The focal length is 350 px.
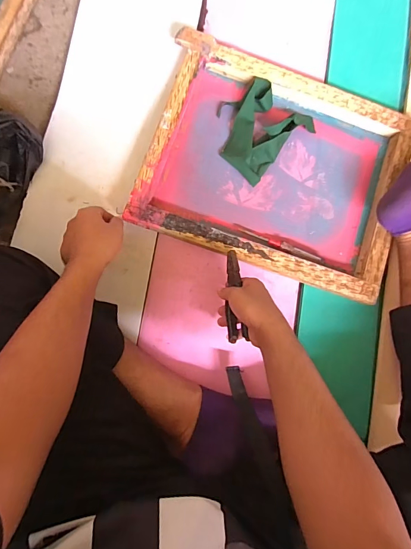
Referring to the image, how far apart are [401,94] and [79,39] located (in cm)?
64.4

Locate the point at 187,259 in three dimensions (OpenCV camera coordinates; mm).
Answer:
(-35, -30, 634)

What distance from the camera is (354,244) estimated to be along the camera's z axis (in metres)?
0.670

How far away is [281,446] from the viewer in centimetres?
42.6

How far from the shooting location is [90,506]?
1.498ft

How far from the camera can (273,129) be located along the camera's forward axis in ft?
2.093

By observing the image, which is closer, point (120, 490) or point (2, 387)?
point (2, 387)

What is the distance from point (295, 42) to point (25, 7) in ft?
1.723

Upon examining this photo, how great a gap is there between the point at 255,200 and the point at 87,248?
0.324m

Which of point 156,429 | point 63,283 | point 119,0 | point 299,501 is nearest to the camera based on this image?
point 299,501

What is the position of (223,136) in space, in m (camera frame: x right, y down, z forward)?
(0.034, -0.265, 0.646)

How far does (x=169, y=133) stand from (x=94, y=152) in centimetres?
14.3

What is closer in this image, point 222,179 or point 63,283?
point 63,283

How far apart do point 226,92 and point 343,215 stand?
0.326m

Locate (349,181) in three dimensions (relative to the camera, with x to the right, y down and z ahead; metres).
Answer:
(0.278, -0.183, 0.678)

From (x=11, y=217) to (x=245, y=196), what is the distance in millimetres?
414

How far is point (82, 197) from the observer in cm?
60.6

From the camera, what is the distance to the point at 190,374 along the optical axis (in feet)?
2.020

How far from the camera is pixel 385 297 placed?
0.675 m

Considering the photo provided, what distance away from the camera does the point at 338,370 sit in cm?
65.4

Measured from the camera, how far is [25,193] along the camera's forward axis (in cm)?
58.5

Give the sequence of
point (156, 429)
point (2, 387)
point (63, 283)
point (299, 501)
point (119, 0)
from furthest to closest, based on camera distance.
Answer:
1. point (119, 0)
2. point (156, 429)
3. point (63, 283)
4. point (299, 501)
5. point (2, 387)

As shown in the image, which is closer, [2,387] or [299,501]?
[2,387]
